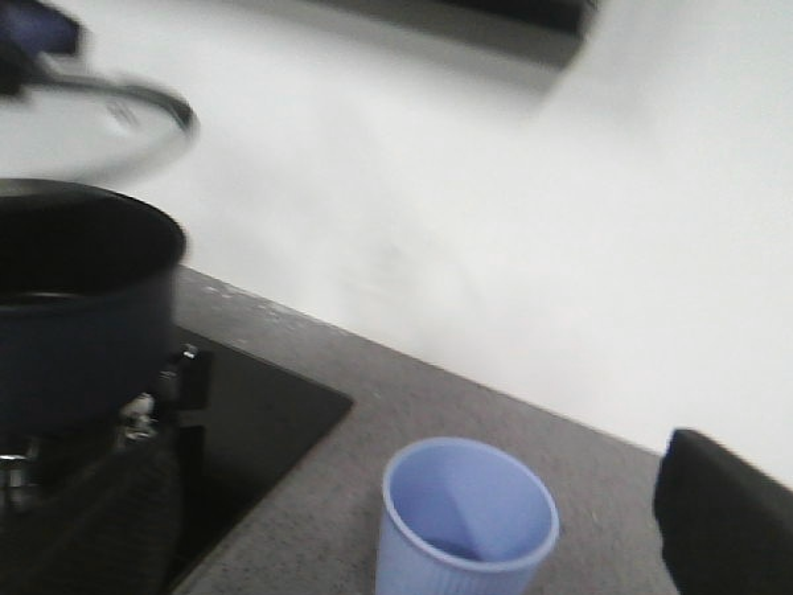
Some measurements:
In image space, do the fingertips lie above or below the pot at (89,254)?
Below.

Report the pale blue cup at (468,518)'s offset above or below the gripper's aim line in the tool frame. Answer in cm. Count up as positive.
-15.2

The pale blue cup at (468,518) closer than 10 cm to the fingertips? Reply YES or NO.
NO.

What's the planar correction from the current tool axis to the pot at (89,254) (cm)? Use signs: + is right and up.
[-20.4, -4.1]

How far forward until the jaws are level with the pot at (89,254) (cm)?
28.1

